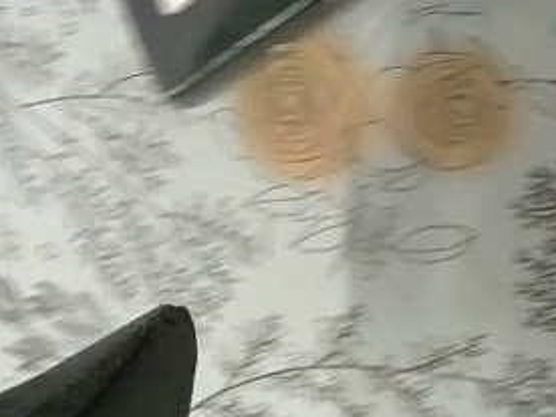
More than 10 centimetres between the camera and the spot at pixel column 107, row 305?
Yes

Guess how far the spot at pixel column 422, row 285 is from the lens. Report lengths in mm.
199

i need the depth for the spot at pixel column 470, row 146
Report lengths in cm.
18.6

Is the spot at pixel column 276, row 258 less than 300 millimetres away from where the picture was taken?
Yes

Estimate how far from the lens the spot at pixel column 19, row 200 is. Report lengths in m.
0.283

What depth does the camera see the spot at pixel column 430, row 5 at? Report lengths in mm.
187

